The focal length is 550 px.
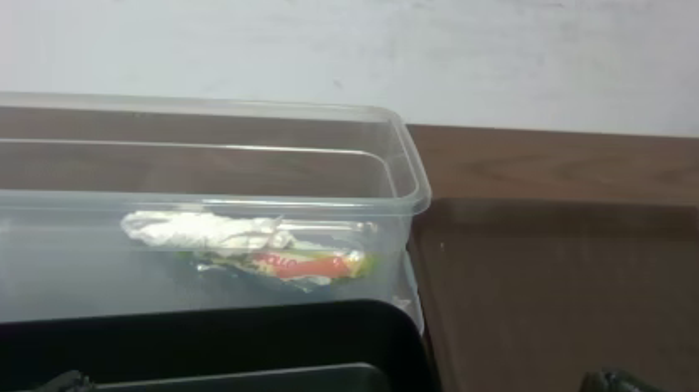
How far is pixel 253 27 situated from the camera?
1.817 feet

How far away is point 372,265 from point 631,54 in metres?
0.45

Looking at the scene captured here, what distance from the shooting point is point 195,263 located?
28.7 cm

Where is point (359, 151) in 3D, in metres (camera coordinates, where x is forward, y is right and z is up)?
(0.393, 0.007, 0.032)

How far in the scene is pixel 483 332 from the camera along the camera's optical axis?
0.34 meters

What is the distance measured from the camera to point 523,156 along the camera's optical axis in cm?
56.6

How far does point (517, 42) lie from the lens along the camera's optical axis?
1.895 ft

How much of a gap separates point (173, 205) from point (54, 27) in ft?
1.29

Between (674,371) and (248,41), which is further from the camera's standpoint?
(248,41)

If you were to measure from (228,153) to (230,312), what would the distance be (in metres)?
0.14

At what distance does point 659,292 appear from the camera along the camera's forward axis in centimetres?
38.9

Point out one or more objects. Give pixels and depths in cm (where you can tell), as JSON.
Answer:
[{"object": "wrapper", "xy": [237, 243], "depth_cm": 28.2}, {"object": "black tray", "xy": [0, 354], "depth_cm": 26.8}, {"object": "brown tray", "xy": [585, 297], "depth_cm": 37.7}, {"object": "clear tub", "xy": [0, 180]}]

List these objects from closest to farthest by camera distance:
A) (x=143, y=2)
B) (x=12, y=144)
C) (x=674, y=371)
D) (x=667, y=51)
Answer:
(x=674, y=371) → (x=12, y=144) → (x=143, y=2) → (x=667, y=51)

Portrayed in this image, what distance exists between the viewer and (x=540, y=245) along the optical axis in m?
0.43

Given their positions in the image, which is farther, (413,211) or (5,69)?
(5,69)

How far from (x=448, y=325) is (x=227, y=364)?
0.14m

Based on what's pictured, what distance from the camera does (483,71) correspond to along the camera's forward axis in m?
0.59

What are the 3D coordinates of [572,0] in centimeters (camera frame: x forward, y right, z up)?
(55.9, 22.6, 19.9)
